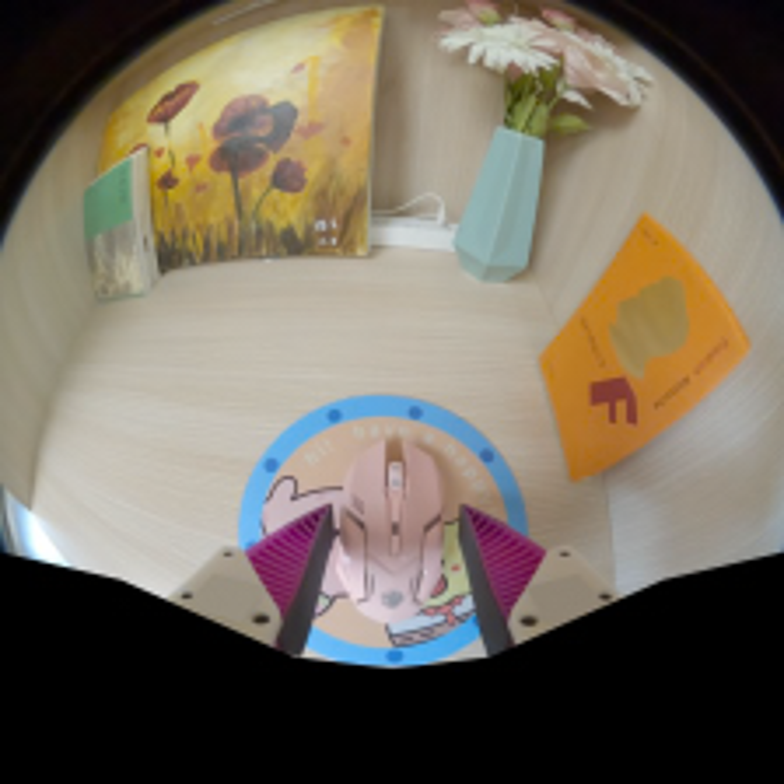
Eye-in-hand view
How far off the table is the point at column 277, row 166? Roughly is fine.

Measured up from the table, the point at column 277, row 166 is at 13 cm.

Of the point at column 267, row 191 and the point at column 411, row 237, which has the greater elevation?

Of the point at column 267, row 191 and the point at column 411, row 237, the point at column 267, row 191 is higher.

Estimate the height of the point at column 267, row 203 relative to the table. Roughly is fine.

The point at column 267, row 203 is 8 cm above the table.

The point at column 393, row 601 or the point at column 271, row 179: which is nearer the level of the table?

Of the point at column 393, row 601 and the point at column 271, row 179, the point at column 393, row 601 is lower.

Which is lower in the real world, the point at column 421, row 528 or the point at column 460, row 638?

The one that's lower is the point at column 460, row 638.

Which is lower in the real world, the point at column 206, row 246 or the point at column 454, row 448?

The one that's lower is the point at column 454, row 448.

